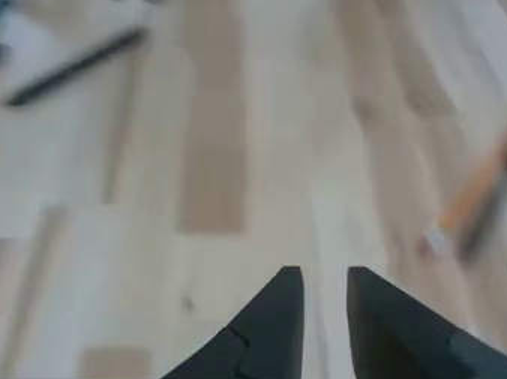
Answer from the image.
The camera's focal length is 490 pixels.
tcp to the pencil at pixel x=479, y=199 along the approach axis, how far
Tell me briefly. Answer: Roughly 22.1 cm.
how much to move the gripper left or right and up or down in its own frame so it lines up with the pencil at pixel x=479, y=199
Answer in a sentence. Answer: You'd move 12.8 cm right and 6.1 cm down.
